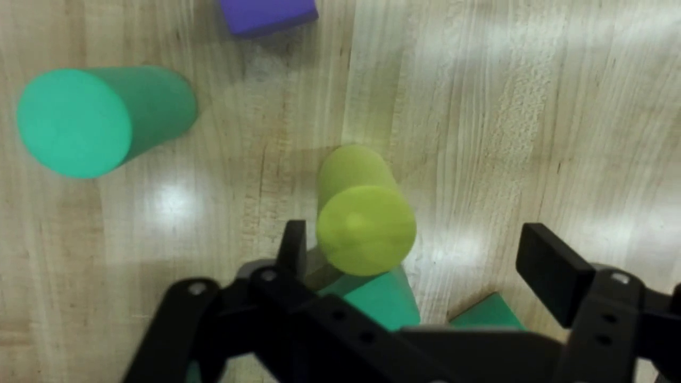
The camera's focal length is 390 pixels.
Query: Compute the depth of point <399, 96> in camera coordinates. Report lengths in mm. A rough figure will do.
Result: 208
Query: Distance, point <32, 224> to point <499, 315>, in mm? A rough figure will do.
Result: 281
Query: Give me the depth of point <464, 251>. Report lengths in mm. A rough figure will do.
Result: 237
